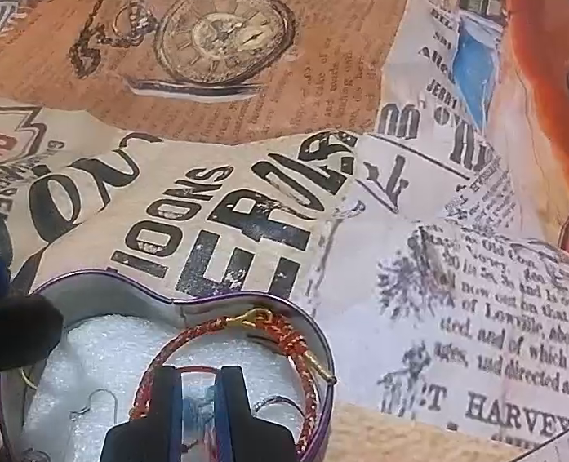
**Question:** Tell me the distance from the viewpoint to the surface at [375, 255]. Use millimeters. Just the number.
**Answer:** 199

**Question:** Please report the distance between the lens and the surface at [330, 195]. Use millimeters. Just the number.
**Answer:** 255

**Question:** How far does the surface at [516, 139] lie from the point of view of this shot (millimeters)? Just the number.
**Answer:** 403

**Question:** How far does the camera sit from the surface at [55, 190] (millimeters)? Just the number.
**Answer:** 242

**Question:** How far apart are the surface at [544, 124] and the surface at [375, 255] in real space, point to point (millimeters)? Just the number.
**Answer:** 330

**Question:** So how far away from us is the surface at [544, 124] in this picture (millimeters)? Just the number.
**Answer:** 426

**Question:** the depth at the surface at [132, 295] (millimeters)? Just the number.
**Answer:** 156

